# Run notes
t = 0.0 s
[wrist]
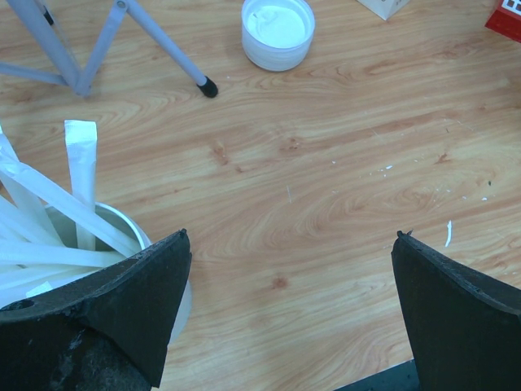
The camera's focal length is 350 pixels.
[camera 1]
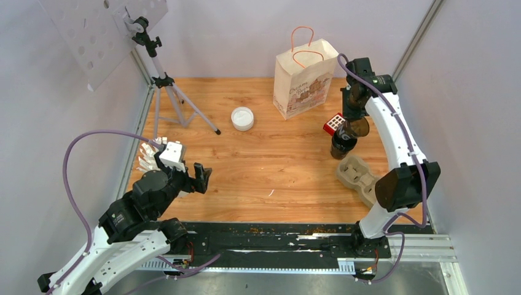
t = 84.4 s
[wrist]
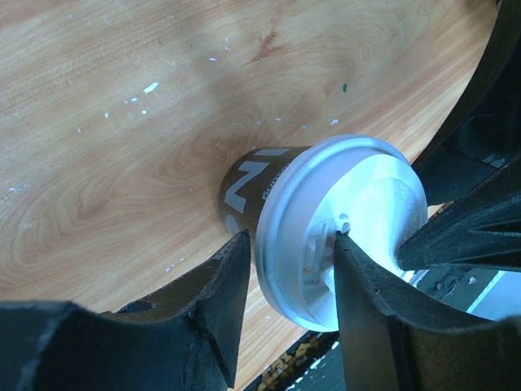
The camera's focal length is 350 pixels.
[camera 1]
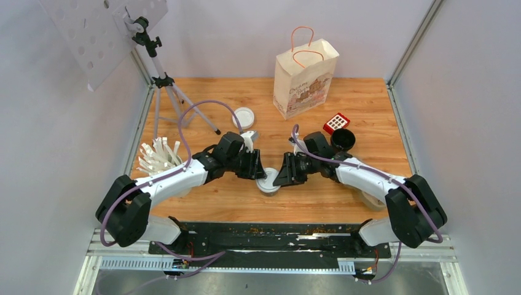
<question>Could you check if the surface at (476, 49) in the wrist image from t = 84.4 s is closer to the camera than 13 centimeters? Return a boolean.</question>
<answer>False</answer>
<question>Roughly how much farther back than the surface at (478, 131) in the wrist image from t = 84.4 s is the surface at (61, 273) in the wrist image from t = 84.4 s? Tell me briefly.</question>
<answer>It's 4.2 centimeters farther away.</answer>
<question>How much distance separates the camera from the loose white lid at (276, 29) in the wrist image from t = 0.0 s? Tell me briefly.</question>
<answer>Maybe 44.7 centimeters.</answer>
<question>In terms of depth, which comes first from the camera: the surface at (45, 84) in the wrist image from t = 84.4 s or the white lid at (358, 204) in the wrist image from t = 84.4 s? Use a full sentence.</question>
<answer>The nearer one is the white lid at (358, 204) in the wrist image from t = 84.4 s.</answer>
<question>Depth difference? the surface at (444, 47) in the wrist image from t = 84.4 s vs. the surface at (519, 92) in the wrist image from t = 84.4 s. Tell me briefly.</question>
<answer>My estimate is 15.2 centimeters.</answer>
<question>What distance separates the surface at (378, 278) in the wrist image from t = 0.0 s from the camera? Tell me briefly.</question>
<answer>It's roughly 37.8 centimeters from the lens.</answer>
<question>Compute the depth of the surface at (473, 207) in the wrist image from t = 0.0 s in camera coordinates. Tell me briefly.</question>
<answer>Maybe 40.9 centimeters.</answer>
